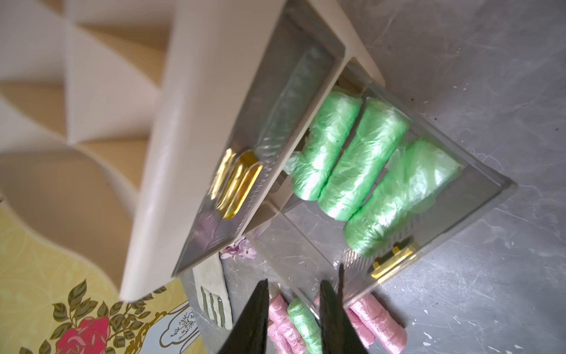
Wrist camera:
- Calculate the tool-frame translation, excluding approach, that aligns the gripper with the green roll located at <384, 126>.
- right by 0.073 meters and up by 0.052 meters
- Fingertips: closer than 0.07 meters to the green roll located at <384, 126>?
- nope
